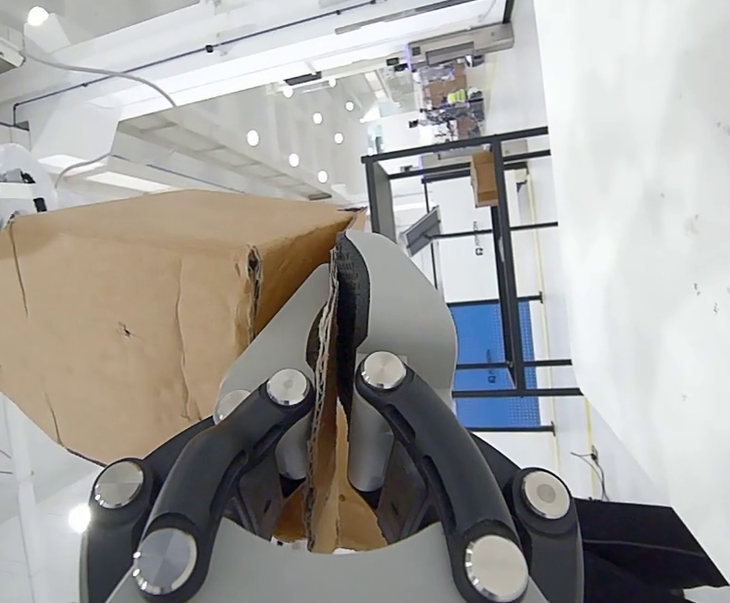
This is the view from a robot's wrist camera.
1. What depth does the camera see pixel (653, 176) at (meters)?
0.28m
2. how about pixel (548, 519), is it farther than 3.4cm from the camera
Yes
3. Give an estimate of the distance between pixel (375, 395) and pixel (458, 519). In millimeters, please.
26mm
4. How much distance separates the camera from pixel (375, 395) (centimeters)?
8cm
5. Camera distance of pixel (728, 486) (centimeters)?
24cm
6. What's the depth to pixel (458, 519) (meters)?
0.06m
